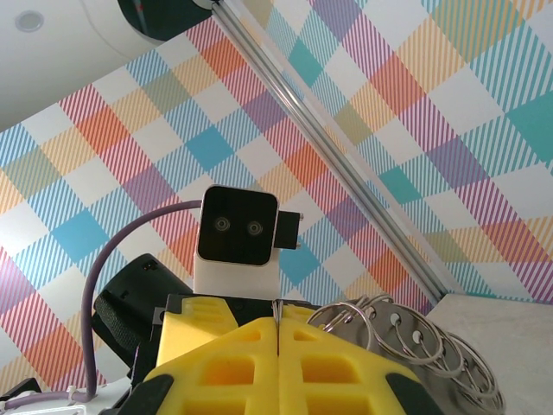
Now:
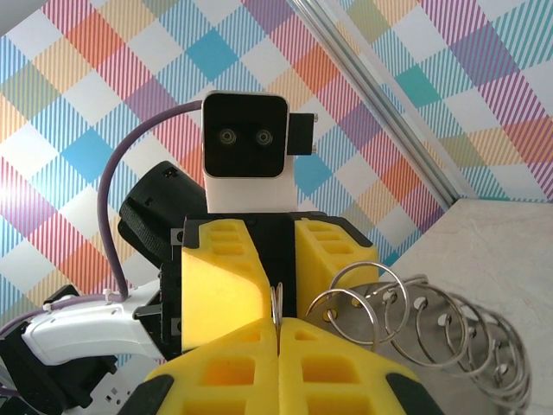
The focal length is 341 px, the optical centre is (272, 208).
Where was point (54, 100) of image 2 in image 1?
[54, 181]
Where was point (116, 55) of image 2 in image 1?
[120, 144]
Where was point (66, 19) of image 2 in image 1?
[79, 112]
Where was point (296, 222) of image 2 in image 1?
moved
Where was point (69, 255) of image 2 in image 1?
[39, 340]
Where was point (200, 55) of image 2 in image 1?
[199, 148]
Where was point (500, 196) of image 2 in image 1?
[487, 293]
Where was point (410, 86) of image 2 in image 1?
[393, 185]
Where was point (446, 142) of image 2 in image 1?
[429, 237]
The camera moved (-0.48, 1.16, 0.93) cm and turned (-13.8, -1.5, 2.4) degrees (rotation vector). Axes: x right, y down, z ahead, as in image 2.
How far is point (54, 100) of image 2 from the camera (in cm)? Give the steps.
Match in image 1: (54, 181)
Lens distortion: small
With the camera's turn undone = (54, 181) rotated by (13.8, 1.5, -2.4) degrees = (54, 106)
Shift in y = 106 − 100 = 6 px, too small to triangulate
Estimated depth ≈ 71.0 cm
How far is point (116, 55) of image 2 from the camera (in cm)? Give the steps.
Match in image 1: (120, 144)
Lens distortion: small
With the camera's turn undone = (120, 144) rotated by (13.8, 1.5, -2.4) degrees = (115, 61)
Shift in y = 61 − 55 = 6 px, too small to triangulate
Estimated depth ≈ 72.7 cm
